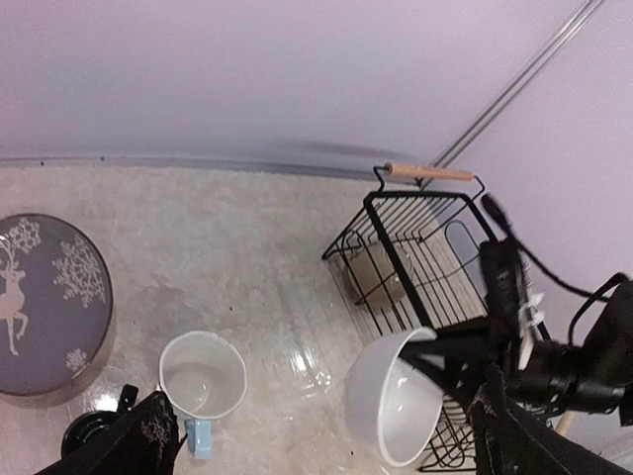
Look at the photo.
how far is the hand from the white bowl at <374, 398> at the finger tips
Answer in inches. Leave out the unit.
5.8
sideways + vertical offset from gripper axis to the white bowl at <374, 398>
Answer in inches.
right by 1.5 / down by 4.4
